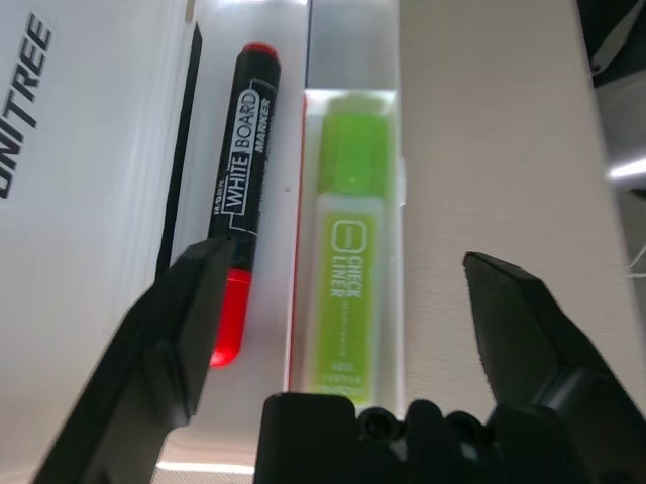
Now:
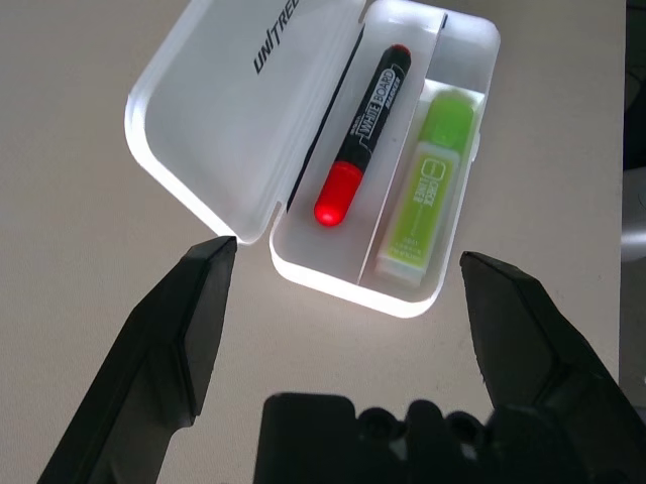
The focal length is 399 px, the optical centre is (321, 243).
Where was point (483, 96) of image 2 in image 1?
[394, 93]
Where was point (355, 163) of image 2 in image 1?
[233, 263]
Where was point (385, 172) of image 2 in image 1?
[285, 247]
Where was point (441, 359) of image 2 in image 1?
out of view
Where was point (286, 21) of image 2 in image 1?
[34, 80]
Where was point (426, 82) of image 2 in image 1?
[308, 92]
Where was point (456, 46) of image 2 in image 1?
[340, 17]
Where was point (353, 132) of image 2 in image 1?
[218, 210]
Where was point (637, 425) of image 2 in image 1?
on the gripper
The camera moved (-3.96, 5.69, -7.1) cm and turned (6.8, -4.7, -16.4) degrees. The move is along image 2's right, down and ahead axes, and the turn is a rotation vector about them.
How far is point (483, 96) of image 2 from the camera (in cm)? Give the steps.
In image 1: (394, 93)
Lens distortion: small
Corrected for the turn = (394, 93) rotated by (-6.8, 4.7, 16.4) degrees = (458, 172)
Parallax in y = 172 - 96 = 76 px
Pixels from centre = 172 - 243 = -71 px
Depth = (focal length * move down - pixels from centre * move ahead) / parallax = (399 * 5.69 - (-71) * (-7.1)) / 76 = (2270.31 - 504.1) / 76 = 1766.21 / 76 = 23.2 cm
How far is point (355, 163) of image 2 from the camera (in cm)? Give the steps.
In image 1: (233, 263)
Lens distortion: small
Corrected for the turn = (233, 263) rotated by (-6.8, 4.7, 16.4) degrees = (257, 289)
Parallax in y = 289 - 163 = 126 px
Pixels from centre = 289 - 243 = 46 px
Depth = (focal length * move down - pixels from centre * move ahead) / parallax = (399 * 5.69 - 46 * (-7.1)) / 126 = (2270.31 - (-326.6)) / 126 = 2596.91 / 126 = 20.6 cm
